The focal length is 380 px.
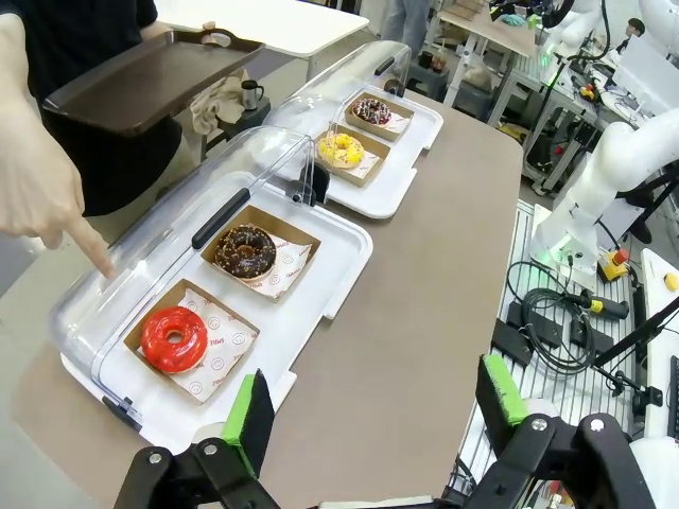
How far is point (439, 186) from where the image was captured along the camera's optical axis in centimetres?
79.5

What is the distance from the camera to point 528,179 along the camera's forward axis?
2.47 metres

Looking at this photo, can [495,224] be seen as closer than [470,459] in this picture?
No

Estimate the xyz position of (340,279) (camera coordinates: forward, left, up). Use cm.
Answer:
(59.9, -0.3, -3.1)

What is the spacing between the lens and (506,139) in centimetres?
98.8

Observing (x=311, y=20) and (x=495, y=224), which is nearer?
(x=495, y=224)

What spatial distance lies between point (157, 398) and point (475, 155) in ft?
2.83

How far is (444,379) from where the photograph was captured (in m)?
0.54

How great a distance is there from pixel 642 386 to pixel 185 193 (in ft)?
3.35

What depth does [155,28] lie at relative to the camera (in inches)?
27.14

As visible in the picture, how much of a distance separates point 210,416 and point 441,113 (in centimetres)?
93.4

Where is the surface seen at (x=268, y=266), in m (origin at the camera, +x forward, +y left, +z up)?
(0.570, 0.104, -0.010)

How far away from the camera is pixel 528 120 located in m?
2.61

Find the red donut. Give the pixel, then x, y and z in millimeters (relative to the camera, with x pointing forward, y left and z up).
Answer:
(175, 337), at (483, 220, -106)

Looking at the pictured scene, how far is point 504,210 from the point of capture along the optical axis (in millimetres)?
793

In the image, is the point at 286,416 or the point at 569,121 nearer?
the point at 286,416

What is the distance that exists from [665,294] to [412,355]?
90.7 cm

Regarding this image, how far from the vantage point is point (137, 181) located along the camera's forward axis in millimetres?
821
